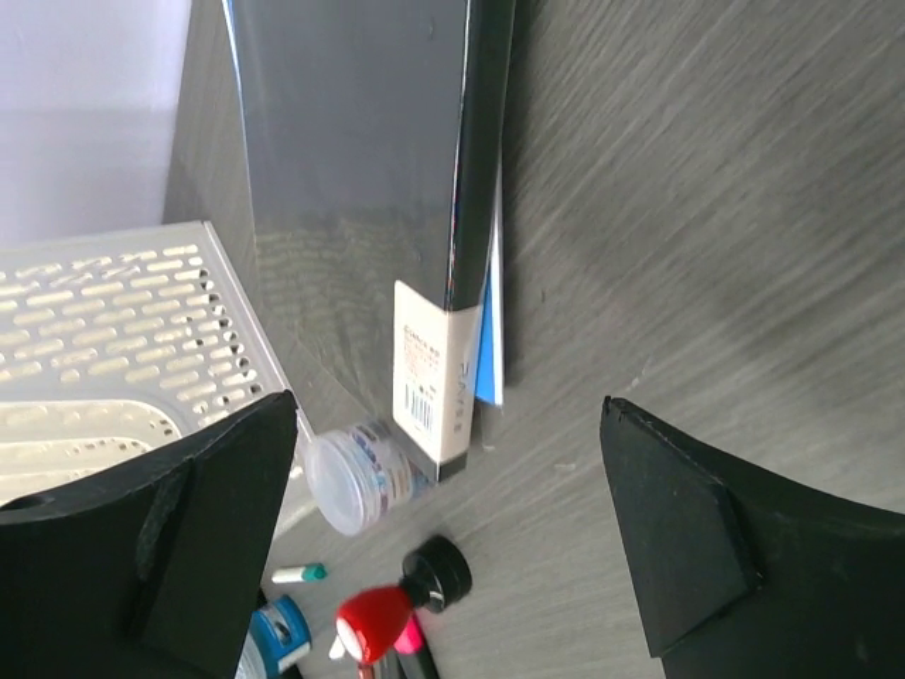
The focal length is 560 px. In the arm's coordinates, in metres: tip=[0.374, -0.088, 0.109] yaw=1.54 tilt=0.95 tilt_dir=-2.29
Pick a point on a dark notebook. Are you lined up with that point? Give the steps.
Dark notebook: pixel (372, 99)
Where the gripper would land if lowered vertically: (629, 332)
Gap right in the picture ≈ -0.112 m
Gap up in the picture ≈ 0.086 m
Picture right, in the arm's axes = (cos(yaw), sin(yaw)) = (cos(1.54), sin(1.54)) = (0.031, 1.000)
Picture up, in the arm's axes = (-sin(yaw), cos(yaw)) = (-1.000, 0.031)
Move = gap right · picture right + gap up · picture up = -0.112 · (0.031, 1.000) + 0.086 · (-1.000, 0.031) = (-0.089, -0.109) m
New position = tip + move = (0.374, -0.088) + (-0.089, -0.109) = (0.285, -0.197) m
Distance to move = √((-0.089)² + (-0.109)²) = 0.141 m
Lined up (within 0.02 m)? 0.141 ≥ 0.02, so no
